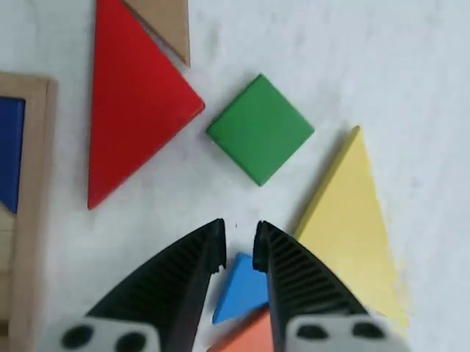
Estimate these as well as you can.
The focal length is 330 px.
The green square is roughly 3.6 cm across.
